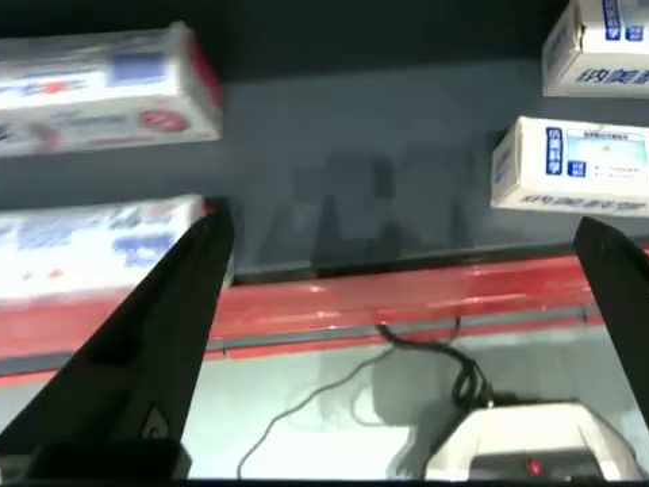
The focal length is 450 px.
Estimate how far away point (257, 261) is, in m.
0.28
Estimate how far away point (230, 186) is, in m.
0.29
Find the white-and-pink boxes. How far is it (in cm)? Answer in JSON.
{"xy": [70, 88], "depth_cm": 24.6}
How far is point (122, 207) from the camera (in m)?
0.24
